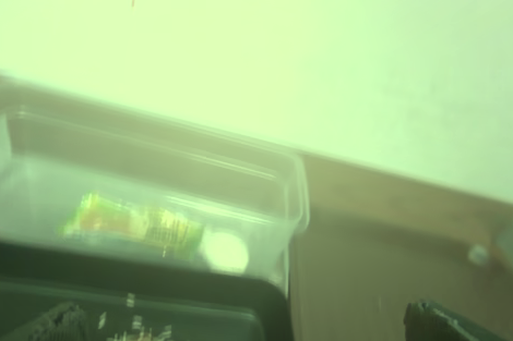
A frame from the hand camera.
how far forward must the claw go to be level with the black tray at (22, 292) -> 15.0 cm
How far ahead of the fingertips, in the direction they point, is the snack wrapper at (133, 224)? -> 22.4 cm
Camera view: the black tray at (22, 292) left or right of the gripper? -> left
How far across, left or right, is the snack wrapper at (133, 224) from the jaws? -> 10.7 cm left
